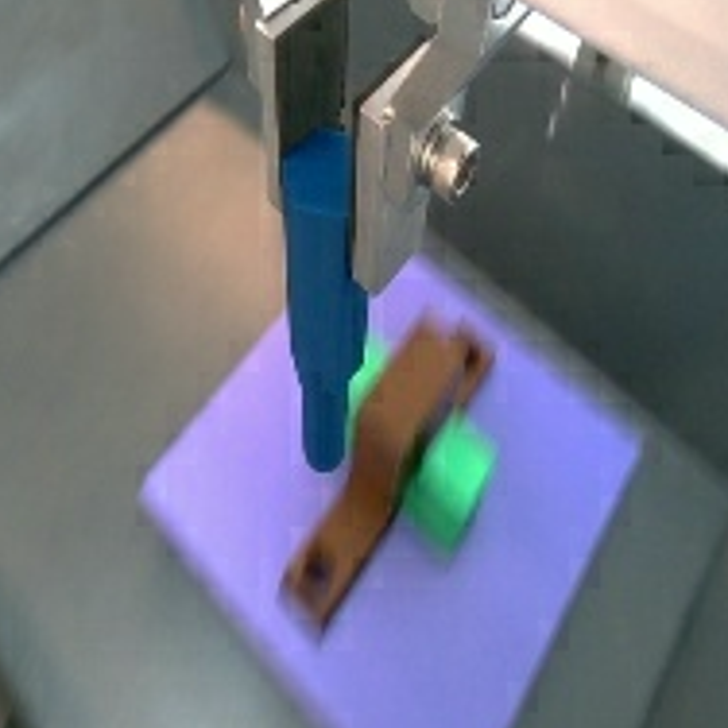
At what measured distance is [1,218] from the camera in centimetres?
49.1

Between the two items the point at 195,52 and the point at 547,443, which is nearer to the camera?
the point at 547,443

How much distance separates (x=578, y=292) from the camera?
47.6cm

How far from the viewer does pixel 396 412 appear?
0.315 metres

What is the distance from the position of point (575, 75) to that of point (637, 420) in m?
0.199

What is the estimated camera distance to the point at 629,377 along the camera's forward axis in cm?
47.6

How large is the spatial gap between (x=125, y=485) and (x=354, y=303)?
324 millimetres

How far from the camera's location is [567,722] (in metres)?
0.390

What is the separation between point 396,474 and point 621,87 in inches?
11.81

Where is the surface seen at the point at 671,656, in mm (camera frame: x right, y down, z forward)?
(198, 142, 411)

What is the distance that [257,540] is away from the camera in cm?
36.3

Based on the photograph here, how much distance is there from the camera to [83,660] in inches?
14.89

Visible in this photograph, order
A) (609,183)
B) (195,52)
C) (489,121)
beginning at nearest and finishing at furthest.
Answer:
(609,183)
(489,121)
(195,52)

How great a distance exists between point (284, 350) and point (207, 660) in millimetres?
161

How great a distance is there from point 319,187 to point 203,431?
0.272 metres

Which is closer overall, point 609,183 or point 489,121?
point 609,183

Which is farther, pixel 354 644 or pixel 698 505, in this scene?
pixel 698 505

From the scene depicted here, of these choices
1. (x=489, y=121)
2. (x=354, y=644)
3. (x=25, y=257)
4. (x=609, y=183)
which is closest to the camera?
(x=354, y=644)

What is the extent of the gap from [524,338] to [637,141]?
14.0cm

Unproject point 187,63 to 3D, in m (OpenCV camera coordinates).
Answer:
(-0.176, -0.225, 0.583)

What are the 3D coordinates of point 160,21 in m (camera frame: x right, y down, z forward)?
(-0.198, -0.251, 0.565)

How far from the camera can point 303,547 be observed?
354 millimetres

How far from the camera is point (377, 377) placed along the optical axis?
0.322 metres
